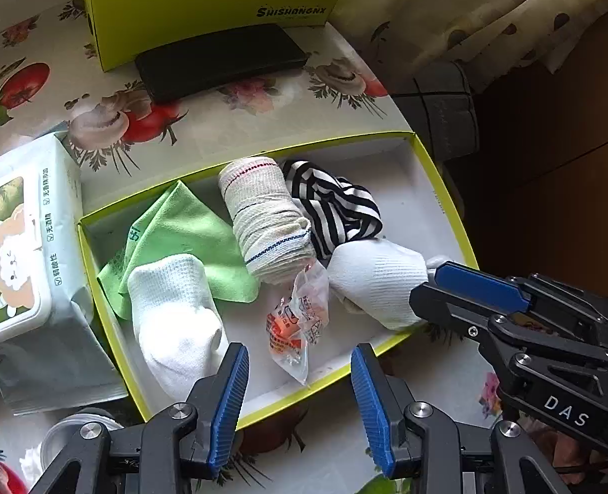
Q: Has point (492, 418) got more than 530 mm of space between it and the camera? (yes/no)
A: no
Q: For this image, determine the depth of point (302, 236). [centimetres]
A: 18.0 cm
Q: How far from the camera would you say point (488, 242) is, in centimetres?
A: 85.8 cm
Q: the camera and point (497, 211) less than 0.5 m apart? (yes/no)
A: no
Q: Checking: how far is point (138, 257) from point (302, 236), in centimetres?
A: 9.9 cm
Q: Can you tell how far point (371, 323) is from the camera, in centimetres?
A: 23.0 cm
